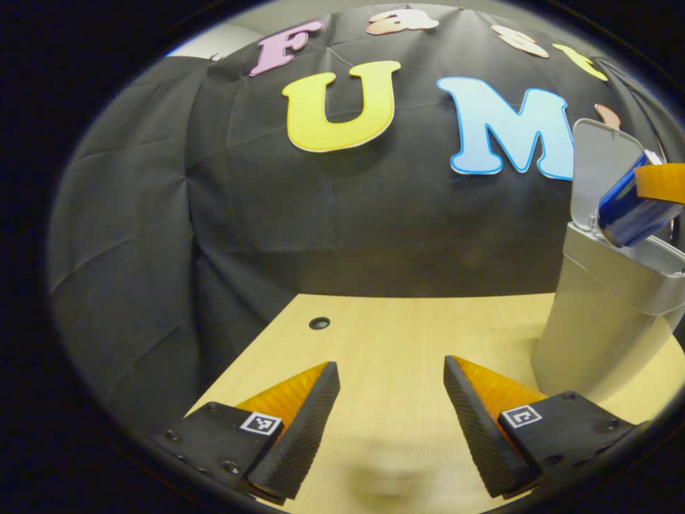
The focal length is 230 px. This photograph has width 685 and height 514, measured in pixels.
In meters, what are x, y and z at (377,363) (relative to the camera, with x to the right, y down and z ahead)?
(0.061, 0.237, 0.399)

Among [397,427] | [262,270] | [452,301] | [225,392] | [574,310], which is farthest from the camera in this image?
[262,270]

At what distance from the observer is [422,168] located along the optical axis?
0.46 m

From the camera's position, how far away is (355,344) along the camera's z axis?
18.37 inches

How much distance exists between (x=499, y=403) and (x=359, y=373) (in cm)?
36.5

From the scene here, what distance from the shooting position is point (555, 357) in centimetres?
20.0

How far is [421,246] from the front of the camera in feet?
1.72

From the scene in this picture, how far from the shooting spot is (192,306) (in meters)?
0.74

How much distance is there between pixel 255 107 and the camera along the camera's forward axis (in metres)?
0.55

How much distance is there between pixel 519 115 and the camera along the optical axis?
0.33 m

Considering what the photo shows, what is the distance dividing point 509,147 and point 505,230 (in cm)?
23.5

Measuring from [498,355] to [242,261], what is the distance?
2.549 feet

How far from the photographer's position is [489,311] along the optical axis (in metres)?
0.48

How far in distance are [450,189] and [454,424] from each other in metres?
0.53

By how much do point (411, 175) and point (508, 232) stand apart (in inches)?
11.08

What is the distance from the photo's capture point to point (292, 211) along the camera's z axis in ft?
1.98

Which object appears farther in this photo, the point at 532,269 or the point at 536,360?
the point at 532,269

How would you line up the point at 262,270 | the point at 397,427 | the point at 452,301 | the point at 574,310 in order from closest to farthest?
the point at 574,310 → the point at 397,427 → the point at 452,301 → the point at 262,270

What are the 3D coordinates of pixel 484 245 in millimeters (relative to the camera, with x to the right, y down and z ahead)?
(335, -35, 470)

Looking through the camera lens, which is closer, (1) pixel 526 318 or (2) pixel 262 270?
(1) pixel 526 318

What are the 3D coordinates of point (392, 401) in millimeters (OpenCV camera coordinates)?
(70, 274, 304)

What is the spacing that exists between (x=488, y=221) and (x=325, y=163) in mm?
430

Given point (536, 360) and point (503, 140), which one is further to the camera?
point (503, 140)
